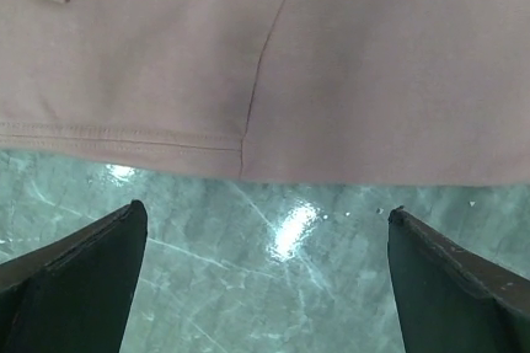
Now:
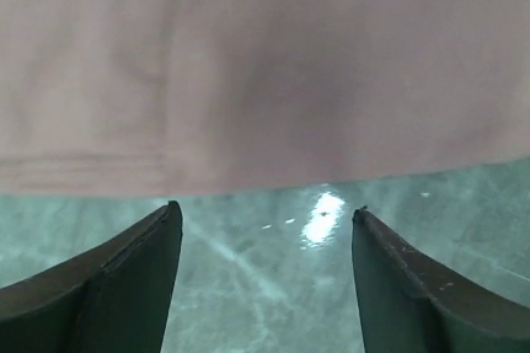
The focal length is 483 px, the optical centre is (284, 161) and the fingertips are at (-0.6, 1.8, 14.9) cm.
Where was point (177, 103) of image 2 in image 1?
[267, 95]
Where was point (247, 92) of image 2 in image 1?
[331, 93]
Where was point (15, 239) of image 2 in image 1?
[79, 200]
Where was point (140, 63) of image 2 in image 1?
[242, 53]
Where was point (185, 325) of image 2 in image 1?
[228, 304]
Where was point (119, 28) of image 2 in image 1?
[227, 19]
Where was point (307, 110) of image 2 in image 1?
[380, 116]
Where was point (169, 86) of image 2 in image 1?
[262, 79]
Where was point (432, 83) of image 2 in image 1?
[492, 105]
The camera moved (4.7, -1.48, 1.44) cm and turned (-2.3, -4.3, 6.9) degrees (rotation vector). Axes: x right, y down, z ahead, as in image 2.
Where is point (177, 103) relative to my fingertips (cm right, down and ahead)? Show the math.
Same point in image 1: (267, 95)
Lens distortion: small
Without the rotation = (267, 95) rotated by (2.3, 4.3, -6.9) degrees = (294, 76)
Disparity in x = 294 - 177 = 117 px
Pixels from centre = 294 - 284 = 10 px
Depth = (focal length * move right - pixels from centre * move ahead) / disparity = (483 * 4.7 - 10 * 1.44) / 117 = (2270.1 - 14.4) / 117 = 2255.7 / 117 = 19.3 cm
Right of the camera = (x - centre x) * depth / focal length = (177 - 284) * 19.3 / 483 = -4.3 cm
Down from the camera = (y - centre y) * depth / focal length = (103 - 161) * 19.3 / 483 = -2.3 cm
Offset = (right, down, depth) - fingertips = (-4.3, -2.3, 19.3) - (-0.6, 1.8, 14.9) = (-3.7, -4.1, 4.4) cm
Between the fingers? no
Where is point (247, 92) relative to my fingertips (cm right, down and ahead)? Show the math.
Same point in image 1: (331, 93)
Lens distortion: small
Without the rotation = (331, 93) rotated by (2.3, 4.3, -6.9) degrees = (358, 65)
Disparity in x = 358 - 247 = 111 px
Pixels from centre = 358 - 284 = 74 px
Depth = (focal length * move right - pixels from centre * move ahead) / disparity = (483 * 4.7 - 74 * 1.44) / 111 = (2270.1 - 106.56) / 111 = 2163.54 / 111 = 19.5 cm
Right of the camera = (x - centre x) * depth / focal length = (247 - 284) * 19.5 / 483 = -1.5 cm
Down from the camera = (y - centre y) * depth / focal length = (92 - 161) * 19.5 / 483 = -2.8 cm
Offset = (right, down, depth) - fingertips = (-1.5, -2.8, 19.5) - (-0.6, 1.8, 14.9) = (-0.9, -4.6, 4.6) cm
Between the fingers? no
